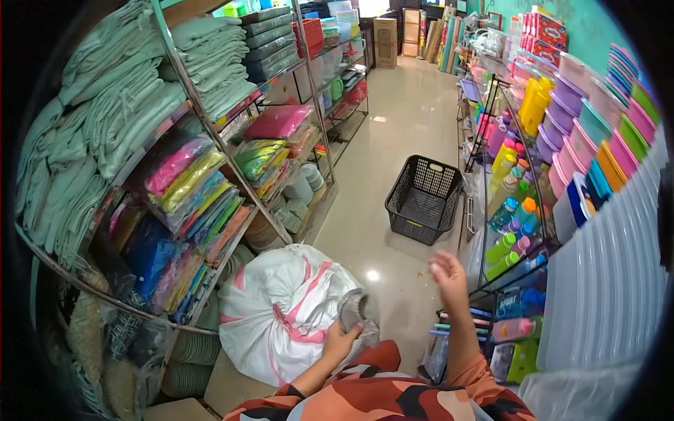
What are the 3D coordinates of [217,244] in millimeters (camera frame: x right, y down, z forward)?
(-479, 103, 698)

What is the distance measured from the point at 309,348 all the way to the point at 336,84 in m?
1.900

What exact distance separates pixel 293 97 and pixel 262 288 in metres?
1.194

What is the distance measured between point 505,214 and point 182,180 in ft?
3.691

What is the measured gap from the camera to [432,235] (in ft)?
4.226

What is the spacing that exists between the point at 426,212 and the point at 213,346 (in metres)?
1.727

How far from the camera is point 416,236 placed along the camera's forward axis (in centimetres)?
138.3

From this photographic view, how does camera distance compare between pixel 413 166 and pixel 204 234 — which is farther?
pixel 413 166

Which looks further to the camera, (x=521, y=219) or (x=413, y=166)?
(x=413, y=166)

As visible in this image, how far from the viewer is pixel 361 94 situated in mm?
1984

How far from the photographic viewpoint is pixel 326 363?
14.22 inches

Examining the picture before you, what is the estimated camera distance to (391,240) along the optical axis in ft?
5.253

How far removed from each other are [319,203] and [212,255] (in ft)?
3.201

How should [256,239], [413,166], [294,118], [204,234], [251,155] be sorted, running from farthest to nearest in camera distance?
[413,166] > [256,239] > [294,118] > [251,155] > [204,234]

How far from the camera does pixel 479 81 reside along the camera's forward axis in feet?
3.965

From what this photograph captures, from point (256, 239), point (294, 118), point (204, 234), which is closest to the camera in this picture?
point (204, 234)

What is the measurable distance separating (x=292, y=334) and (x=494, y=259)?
2.741ft

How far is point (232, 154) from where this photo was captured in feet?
2.906

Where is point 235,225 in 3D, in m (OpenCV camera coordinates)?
(-0.436, 0.033, 0.772)

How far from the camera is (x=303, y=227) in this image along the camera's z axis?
1.502 metres

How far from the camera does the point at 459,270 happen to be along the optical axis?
359 mm

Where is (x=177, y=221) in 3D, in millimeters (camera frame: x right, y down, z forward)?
(-491, 13, 490)
